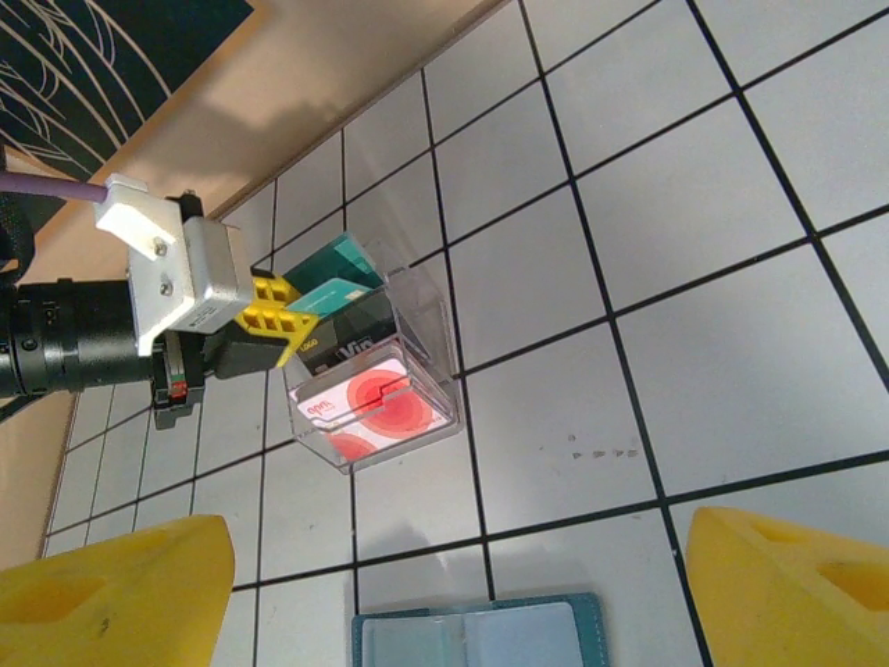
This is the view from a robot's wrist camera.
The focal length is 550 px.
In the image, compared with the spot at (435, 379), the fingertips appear lower.
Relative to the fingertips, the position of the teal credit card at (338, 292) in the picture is higher.
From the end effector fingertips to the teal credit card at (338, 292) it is 26.0 centimeters.
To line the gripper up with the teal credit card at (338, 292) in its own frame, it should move 6.8 centimeters left and 5.2 centimeters down.
